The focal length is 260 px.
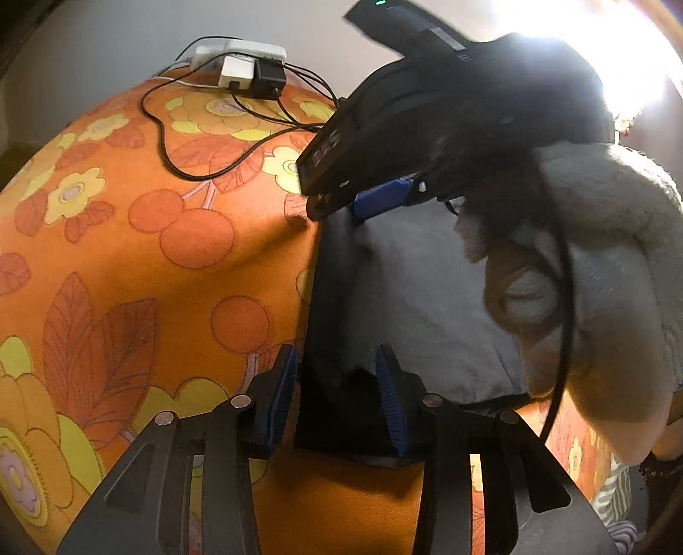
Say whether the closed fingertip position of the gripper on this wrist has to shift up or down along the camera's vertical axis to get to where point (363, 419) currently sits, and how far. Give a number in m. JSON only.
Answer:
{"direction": "down", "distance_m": 0.036}

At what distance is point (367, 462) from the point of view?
4.34 inches

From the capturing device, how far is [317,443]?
0.359 ft

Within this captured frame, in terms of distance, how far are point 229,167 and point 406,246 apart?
15.4 cm

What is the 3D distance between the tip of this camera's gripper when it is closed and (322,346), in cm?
1.0

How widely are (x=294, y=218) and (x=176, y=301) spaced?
0.10m

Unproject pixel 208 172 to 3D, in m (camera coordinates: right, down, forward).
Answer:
(-0.103, -0.088, 0.180)

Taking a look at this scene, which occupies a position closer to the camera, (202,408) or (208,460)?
(208,460)

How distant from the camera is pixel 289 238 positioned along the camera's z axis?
0.568ft

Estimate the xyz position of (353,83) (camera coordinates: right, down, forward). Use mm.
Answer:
(26, -321, 336)

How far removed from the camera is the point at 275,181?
0.651 feet

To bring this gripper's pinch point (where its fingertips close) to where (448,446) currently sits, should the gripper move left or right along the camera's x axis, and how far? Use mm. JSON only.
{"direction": "right", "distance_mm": 30}

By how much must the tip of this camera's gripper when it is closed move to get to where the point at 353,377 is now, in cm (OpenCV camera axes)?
(0.9, 1.6, 0.3)

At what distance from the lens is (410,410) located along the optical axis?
0.247 ft

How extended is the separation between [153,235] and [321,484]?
0.17 m

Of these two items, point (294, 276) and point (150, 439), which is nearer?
point (150, 439)

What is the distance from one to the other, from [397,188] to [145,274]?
15.7 centimetres

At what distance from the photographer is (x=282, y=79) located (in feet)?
0.82

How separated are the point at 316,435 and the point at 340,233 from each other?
0.416ft

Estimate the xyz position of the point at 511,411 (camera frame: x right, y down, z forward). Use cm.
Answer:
(5.8, 4.3, 6.6)

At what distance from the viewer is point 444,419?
67mm

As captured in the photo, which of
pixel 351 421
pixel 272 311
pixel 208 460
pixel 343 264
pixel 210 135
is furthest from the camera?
pixel 210 135

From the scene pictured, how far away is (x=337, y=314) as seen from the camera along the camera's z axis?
0.15 metres

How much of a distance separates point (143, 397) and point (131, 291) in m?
0.06

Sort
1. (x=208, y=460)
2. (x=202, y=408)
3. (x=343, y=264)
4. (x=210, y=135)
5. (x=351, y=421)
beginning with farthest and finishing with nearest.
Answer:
(x=210, y=135) > (x=343, y=264) > (x=351, y=421) > (x=202, y=408) > (x=208, y=460)

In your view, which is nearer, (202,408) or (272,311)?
(202,408)

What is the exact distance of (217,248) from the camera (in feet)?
0.49
